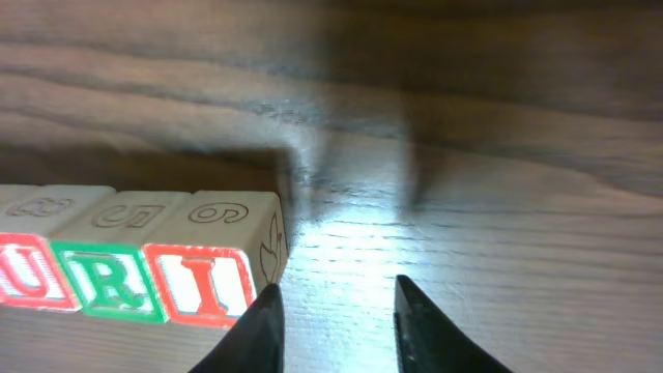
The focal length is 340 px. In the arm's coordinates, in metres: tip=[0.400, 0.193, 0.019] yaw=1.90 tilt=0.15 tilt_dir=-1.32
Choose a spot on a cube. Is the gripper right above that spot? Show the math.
Cube: pixel (214, 250)
Spot straight below the gripper: (339, 255)
Offset right in the image ≈ -0.028 m
Offset up in the image ≈ 0.019 m
Image right, in the arm's axes = (cos(yaw), sin(yaw)) = (cos(1.90), sin(1.90)) = (-0.323, 0.946)
Image up, in the arm's axes = (-sin(yaw), cos(yaw)) = (-0.946, -0.323)
Move = offset right × image right + offset up × image up = -0.028 × (-0.323, 0.946) + 0.019 × (-0.946, -0.323) = (-0.009, -0.033) m
Goal = tip + move = (0.400, 0.193) + (-0.009, -0.033) = (0.391, 0.160) m
Length of the move = √((-0.009)² + (-0.033)²) = 0.034 m
Lined up (within 0.02 m)? 0.034 ≥ 0.02, so no
